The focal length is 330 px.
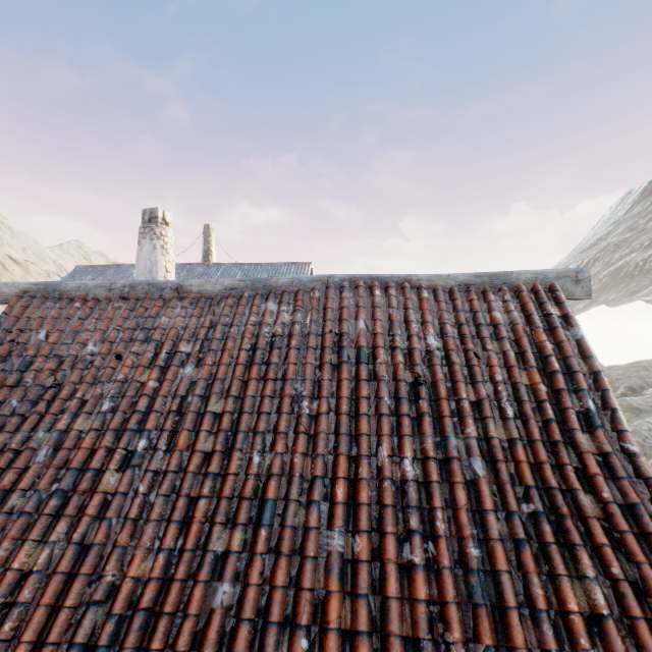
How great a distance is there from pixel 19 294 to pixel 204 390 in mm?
3625

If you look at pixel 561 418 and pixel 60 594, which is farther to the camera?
pixel 561 418

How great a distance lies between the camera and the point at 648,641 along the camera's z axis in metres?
2.12

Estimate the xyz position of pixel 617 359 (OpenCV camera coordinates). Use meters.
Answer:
(29.74, 3.37, 33.22)

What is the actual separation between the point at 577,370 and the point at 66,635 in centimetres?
495

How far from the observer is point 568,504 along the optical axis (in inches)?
106

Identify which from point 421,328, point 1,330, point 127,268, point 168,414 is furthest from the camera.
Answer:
point 127,268

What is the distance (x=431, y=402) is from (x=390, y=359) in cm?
65

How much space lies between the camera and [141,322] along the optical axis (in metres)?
4.41

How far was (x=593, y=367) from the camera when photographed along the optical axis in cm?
339

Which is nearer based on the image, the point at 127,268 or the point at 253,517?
the point at 253,517

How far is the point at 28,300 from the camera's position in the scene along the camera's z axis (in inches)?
188

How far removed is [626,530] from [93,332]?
592 centimetres

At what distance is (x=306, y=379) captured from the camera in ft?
11.8

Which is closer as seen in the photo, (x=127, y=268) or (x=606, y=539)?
(x=606, y=539)

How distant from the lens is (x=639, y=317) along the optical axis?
1834 inches

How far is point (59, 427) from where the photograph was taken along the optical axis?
137 inches

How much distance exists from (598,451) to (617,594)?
1051mm

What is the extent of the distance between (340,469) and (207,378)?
1.82 meters

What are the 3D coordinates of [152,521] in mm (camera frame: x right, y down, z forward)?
(-1497, 1682, 2811)

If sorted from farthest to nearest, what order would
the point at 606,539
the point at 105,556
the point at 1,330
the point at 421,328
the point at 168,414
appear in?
the point at 1,330 → the point at 421,328 → the point at 168,414 → the point at 105,556 → the point at 606,539

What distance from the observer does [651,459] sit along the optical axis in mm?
19656

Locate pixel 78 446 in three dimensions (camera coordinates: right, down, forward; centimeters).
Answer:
(-256, 125, 338)
